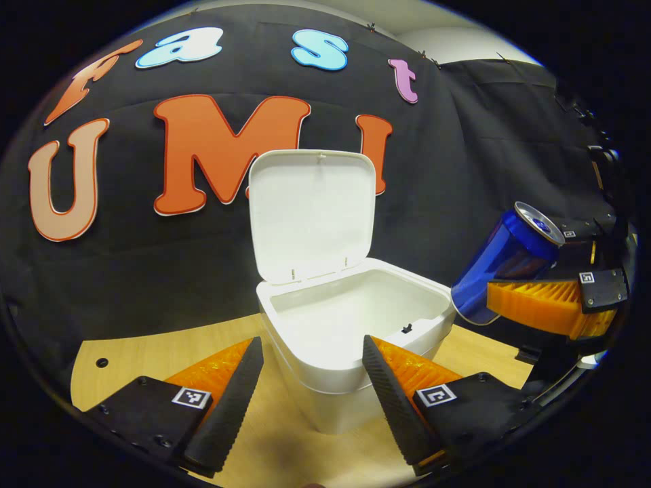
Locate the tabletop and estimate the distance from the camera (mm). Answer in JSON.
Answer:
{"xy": [148, 356], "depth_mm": 362}

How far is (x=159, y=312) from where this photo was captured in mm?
431

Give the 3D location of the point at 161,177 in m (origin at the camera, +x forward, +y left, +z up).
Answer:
(0.346, 0.346, 0.165)

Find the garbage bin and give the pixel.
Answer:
[350, 339]

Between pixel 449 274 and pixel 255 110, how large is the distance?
1016 millimetres

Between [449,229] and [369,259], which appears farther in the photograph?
[449,229]

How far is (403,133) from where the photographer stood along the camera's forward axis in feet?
2.118

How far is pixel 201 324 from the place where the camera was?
20.31 inches

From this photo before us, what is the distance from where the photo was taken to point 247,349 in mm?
118

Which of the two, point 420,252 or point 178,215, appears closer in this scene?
point 178,215

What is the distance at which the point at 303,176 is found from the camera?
10.68 inches

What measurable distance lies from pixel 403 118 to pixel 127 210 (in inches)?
35.22

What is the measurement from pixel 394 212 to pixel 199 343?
0.755m

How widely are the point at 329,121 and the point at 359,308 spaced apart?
20.26 inches

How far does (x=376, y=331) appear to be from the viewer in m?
0.333

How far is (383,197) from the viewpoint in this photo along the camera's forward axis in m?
0.652

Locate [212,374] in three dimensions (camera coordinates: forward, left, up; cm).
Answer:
(8.1, 5.7, -7.7)

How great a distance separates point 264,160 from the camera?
239 mm

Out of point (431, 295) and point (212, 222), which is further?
point (212, 222)
